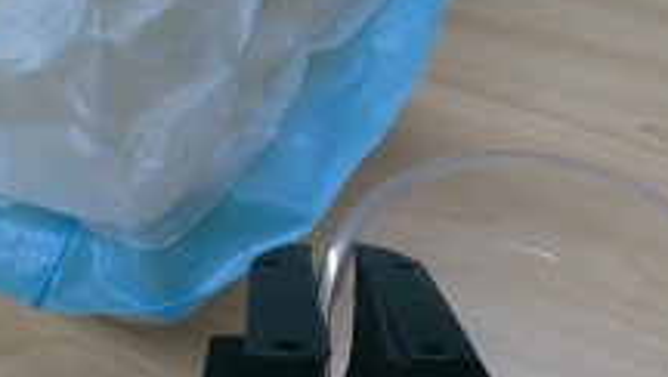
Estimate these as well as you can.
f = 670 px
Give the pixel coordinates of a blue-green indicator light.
Not in the image.
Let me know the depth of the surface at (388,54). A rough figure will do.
17 cm.
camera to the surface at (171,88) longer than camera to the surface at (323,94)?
No.
